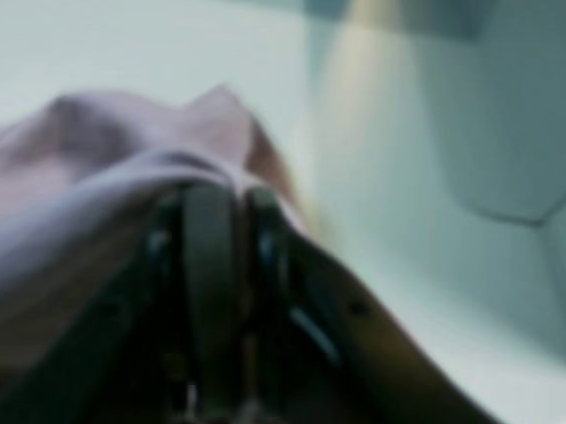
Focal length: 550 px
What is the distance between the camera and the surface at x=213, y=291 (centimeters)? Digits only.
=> 9.3
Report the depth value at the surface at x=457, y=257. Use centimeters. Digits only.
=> 31.8
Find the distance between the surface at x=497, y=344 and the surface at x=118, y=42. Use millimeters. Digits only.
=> 294
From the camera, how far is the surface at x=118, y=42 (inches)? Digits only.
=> 14.3
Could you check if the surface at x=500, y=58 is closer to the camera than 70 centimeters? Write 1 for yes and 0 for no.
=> 1
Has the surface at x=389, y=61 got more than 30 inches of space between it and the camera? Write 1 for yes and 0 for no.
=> 0
